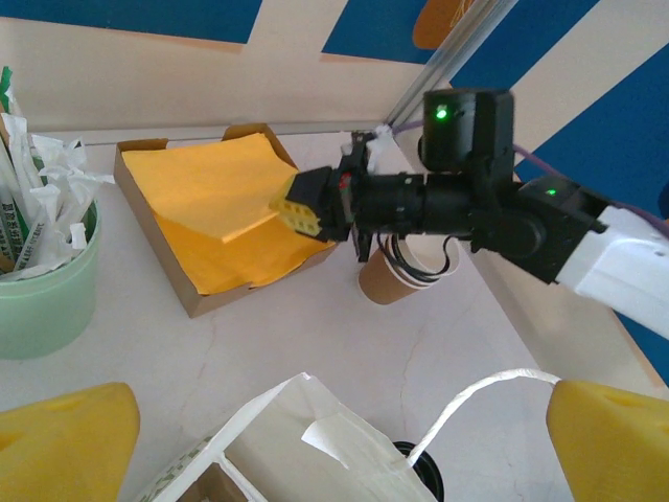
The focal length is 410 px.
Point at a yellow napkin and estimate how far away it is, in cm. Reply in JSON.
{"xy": [207, 192], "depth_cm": 49.1}
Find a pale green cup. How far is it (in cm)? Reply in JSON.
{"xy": [47, 309], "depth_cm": 30.0}
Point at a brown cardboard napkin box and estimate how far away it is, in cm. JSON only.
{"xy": [199, 303], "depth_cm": 42.2}
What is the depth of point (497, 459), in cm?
55.4
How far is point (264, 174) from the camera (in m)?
0.553
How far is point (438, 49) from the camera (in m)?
0.744
